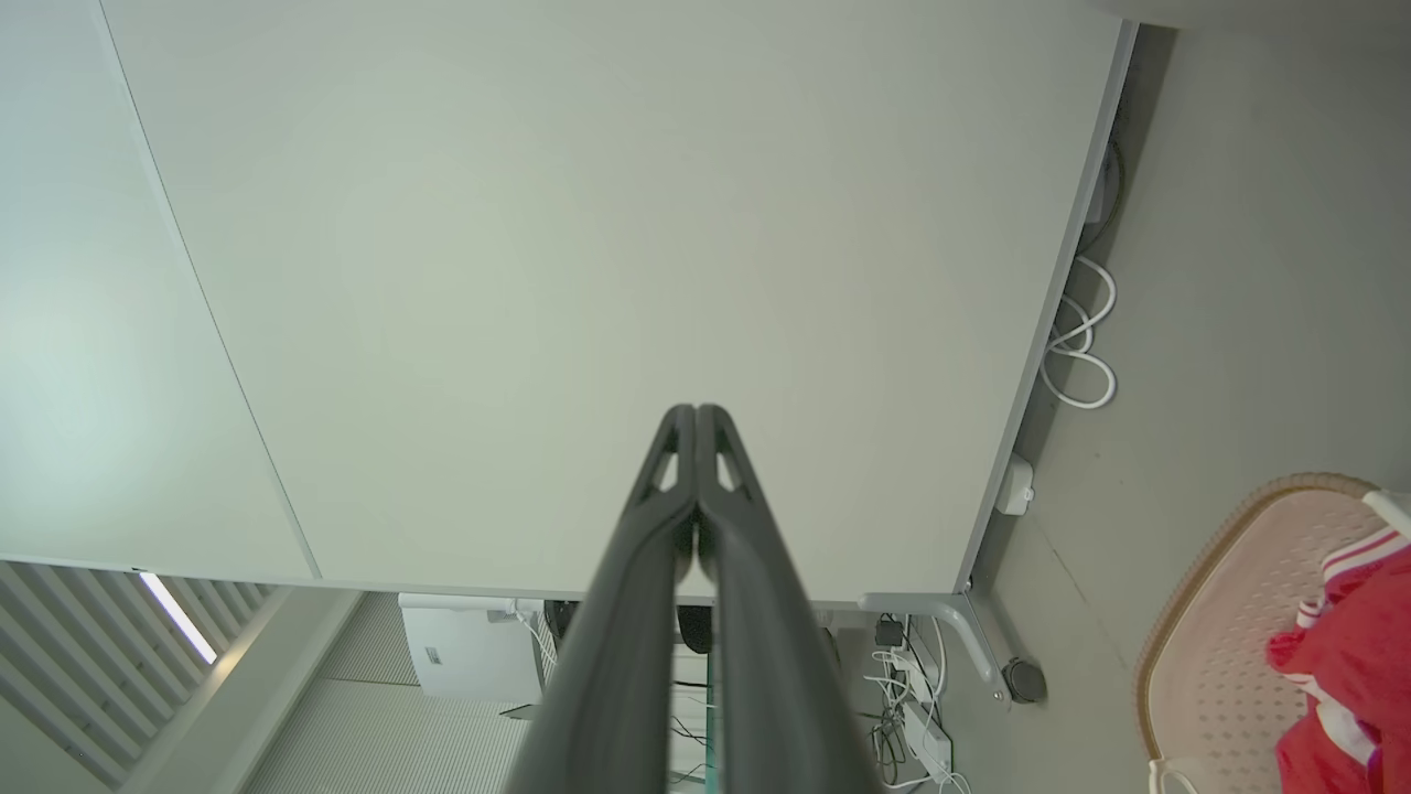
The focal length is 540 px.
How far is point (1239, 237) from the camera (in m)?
0.513
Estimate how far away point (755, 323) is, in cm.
74.0
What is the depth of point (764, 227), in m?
0.679
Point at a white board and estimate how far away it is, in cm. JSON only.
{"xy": [560, 216], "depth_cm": 67.8}
